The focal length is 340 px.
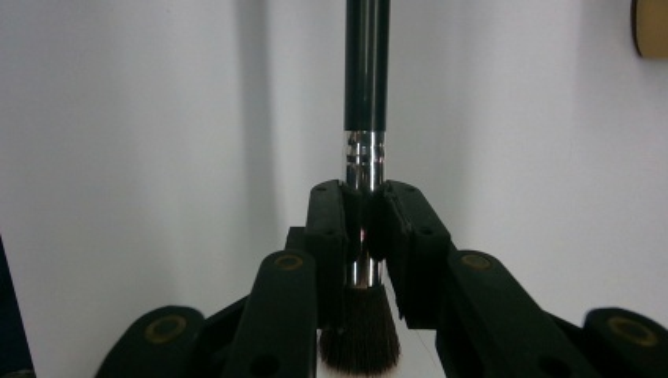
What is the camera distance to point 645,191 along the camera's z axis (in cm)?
20.7

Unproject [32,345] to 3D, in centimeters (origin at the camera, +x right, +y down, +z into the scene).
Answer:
(-13.3, 6.9, 15.0)

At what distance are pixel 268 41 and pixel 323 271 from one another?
11.3 centimetres

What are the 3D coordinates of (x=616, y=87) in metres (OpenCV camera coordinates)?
(0.159, -0.057, 0.190)

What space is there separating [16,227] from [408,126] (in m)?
0.177

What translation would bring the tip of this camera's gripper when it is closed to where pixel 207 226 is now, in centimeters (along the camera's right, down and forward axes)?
(-6.6, 0.8, 4.4)

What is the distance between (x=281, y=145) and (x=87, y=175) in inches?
3.23

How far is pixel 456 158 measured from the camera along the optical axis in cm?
17.6

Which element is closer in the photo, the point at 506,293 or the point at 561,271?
the point at 506,293

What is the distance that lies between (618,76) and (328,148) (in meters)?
0.169

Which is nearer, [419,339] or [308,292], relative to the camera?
[308,292]

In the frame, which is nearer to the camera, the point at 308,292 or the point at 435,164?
the point at 308,292

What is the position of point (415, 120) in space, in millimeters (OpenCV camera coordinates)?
(41, -34, 168)

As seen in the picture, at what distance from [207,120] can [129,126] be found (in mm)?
31

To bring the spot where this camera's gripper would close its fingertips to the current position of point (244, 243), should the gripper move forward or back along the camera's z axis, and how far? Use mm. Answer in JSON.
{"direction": "forward", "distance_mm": 49}

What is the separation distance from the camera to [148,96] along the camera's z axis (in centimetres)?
14.2

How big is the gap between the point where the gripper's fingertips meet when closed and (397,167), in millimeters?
66

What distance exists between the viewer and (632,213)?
0.208 m

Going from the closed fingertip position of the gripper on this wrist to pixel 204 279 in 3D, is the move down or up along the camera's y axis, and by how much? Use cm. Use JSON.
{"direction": "down", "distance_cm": 3.4}

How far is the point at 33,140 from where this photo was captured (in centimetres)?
13.6

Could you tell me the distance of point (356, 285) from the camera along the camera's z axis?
0.092 metres

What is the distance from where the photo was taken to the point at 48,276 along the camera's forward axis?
0.146m

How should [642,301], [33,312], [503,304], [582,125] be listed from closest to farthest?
[503,304]
[33,312]
[582,125]
[642,301]

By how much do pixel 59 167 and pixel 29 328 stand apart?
0.073m

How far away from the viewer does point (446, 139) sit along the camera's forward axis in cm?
17.4

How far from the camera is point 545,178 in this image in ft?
0.624

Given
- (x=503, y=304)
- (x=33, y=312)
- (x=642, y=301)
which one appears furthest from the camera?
(x=642, y=301)
